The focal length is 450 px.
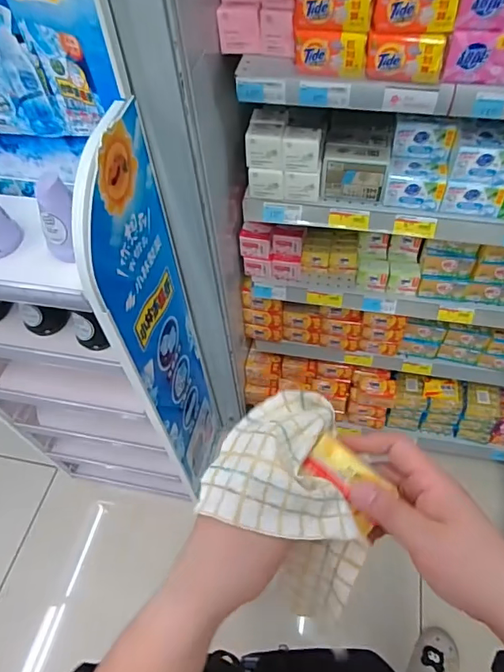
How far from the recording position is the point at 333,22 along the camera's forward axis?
0.640m

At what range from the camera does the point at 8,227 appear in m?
0.707

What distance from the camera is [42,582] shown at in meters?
1.408

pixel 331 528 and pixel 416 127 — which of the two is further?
pixel 416 127

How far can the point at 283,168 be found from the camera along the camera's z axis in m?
0.857

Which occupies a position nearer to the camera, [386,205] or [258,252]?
[386,205]

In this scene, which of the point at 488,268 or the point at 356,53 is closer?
the point at 356,53

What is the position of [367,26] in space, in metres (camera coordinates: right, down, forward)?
(0.167, -0.446, 0.637)

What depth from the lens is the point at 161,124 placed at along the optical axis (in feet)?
2.242

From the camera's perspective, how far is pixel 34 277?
0.808 metres

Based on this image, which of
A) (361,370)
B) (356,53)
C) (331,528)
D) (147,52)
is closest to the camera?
(331,528)

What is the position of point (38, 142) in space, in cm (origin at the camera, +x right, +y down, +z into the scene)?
(-33.7, -30.8, 72.8)

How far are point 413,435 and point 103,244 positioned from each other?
113.6 centimetres

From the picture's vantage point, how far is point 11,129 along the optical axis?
714 mm

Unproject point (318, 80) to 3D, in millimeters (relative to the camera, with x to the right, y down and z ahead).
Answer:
(104, -400, 696)

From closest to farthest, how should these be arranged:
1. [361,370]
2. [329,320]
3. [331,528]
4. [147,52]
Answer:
1. [331,528]
2. [147,52]
3. [329,320]
4. [361,370]

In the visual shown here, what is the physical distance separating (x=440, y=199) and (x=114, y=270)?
61.0cm

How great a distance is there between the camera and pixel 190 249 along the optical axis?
89.1cm

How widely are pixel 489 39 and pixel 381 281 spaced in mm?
528

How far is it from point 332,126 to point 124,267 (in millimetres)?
556

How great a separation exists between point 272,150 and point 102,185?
0.372 m

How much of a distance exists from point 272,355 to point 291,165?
25.48 inches

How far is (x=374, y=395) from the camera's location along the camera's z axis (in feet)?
4.297
